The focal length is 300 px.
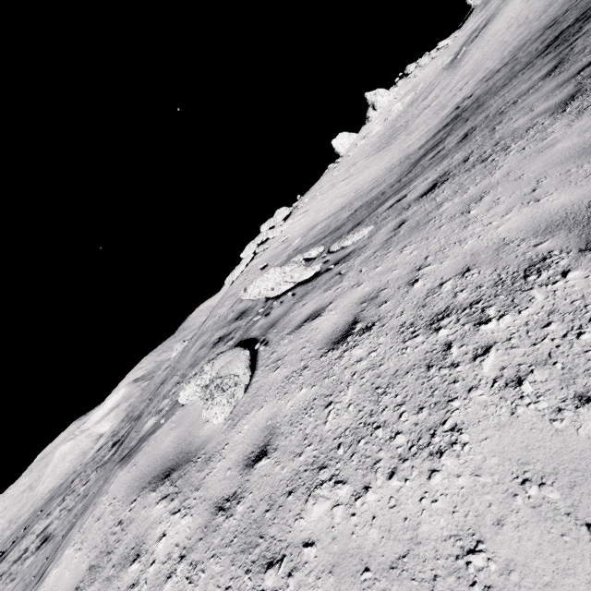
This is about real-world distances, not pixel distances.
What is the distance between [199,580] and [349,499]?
110cm

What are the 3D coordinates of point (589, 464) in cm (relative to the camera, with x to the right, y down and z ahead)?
(108, 62, 108)

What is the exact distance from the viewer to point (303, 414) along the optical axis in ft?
7.93

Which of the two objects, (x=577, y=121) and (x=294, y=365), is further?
(x=577, y=121)

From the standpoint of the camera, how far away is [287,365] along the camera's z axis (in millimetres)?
3316

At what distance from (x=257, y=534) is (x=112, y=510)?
8.43 ft

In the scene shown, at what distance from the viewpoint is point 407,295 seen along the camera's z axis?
2875 mm

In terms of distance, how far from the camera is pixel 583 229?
2.07 metres

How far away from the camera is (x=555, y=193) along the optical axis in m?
2.65

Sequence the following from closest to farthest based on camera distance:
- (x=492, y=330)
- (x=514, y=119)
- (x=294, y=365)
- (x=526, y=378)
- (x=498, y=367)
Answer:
(x=526, y=378) < (x=498, y=367) < (x=492, y=330) < (x=294, y=365) < (x=514, y=119)

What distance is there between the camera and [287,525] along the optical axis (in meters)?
1.68

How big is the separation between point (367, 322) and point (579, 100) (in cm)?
473

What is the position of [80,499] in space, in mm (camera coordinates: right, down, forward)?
(-9462, 8974, 13023)

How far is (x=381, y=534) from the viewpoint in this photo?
134 centimetres

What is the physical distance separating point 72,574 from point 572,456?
4.29 meters

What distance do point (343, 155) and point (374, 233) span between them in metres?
31.1

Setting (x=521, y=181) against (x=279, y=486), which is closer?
(x=279, y=486)

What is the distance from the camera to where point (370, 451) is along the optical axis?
5.66 feet

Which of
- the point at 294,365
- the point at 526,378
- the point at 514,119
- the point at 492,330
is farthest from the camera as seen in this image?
the point at 514,119

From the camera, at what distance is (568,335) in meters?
1.53

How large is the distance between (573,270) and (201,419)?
378 centimetres

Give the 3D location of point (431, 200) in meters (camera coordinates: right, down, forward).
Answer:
(2.28, -1.59, 4.96)

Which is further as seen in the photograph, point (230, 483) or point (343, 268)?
point (343, 268)
